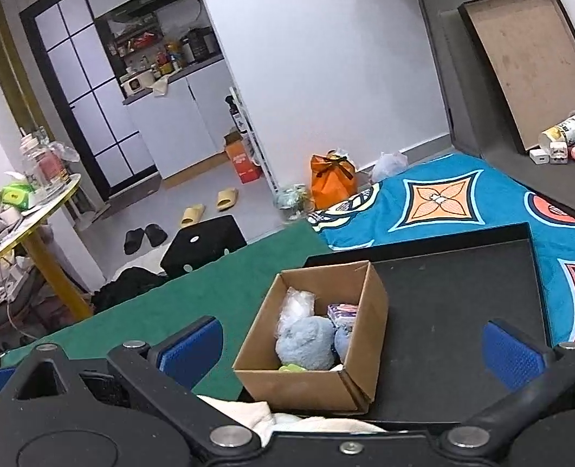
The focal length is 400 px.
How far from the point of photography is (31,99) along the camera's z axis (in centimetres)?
289.1

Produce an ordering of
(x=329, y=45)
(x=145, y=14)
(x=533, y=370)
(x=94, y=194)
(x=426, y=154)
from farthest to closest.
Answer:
1. (x=94, y=194)
2. (x=145, y=14)
3. (x=426, y=154)
4. (x=329, y=45)
5. (x=533, y=370)

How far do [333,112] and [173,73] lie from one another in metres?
1.55

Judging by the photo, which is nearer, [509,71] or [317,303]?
[317,303]

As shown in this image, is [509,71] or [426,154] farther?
[426,154]

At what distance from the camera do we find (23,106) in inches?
111.58

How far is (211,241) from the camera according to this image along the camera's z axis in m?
1.54

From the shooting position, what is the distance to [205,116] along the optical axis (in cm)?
284.1

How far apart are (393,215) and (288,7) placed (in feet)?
3.88

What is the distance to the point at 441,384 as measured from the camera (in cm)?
45.6

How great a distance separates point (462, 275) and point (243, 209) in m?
1.73

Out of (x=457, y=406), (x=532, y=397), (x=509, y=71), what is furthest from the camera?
(x=509, y=71)

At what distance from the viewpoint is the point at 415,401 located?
0.45 metres

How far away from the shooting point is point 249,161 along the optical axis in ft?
8.01

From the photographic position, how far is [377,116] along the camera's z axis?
1819mm

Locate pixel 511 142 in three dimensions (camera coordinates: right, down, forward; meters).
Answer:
(0.566, -0.233, 0.897)

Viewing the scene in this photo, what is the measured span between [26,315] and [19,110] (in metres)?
2.30

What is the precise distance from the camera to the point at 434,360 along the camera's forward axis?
1.609ft

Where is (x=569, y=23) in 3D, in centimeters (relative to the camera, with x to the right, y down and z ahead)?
(77.1, -60.2, 81.6)

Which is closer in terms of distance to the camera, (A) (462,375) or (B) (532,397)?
(B) (532,397)

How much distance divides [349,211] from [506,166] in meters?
0.40

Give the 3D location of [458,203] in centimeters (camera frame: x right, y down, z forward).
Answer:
(33.7, -6.0, 75.0)

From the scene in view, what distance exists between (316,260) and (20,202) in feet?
3.34
